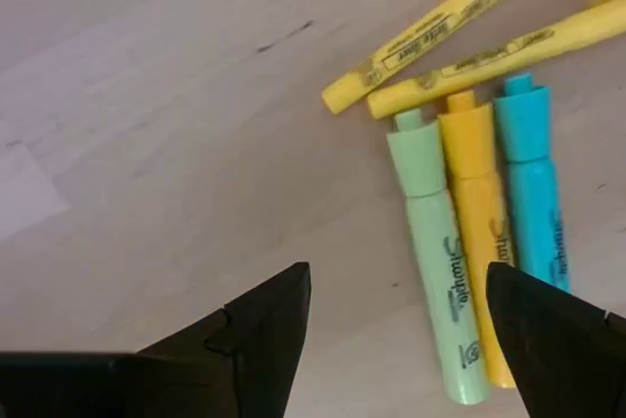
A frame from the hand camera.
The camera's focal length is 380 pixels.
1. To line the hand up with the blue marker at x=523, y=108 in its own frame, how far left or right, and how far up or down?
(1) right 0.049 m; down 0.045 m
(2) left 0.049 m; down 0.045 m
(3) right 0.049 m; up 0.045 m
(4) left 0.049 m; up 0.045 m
3
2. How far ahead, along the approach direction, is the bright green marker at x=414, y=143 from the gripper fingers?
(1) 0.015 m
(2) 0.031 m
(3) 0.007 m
2
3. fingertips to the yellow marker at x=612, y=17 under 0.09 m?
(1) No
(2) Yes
1
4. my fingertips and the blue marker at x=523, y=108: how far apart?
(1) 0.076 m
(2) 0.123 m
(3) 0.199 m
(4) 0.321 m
1
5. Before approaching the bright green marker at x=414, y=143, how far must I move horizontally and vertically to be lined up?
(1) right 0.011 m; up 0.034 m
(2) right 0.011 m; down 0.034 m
1
